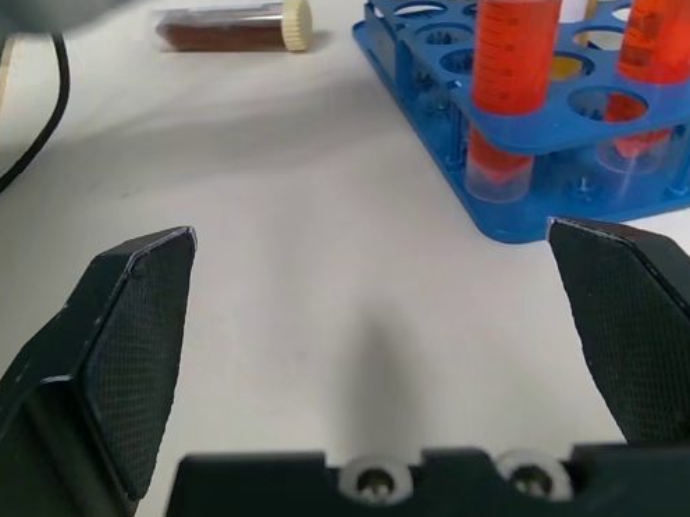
| the brown tube at pixel 233,27 → the surface at 14,153 length | 15.2 centimetres |
| estimated 3D distance, the surface at 63,400 to the surface at 452,248 | 17.0 centimetres |
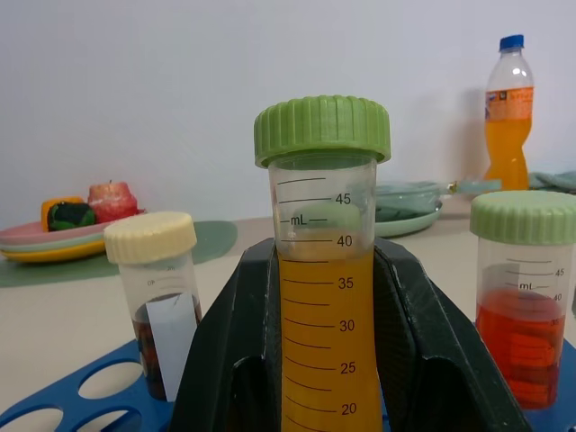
| the surface at 282,304 → the yellow tube at pixel 324,271 length | 1.5 centimetres |
| estimated 3D distance, the surface at 444,299 to the surface at 189,327 | 10.9 centimetres |
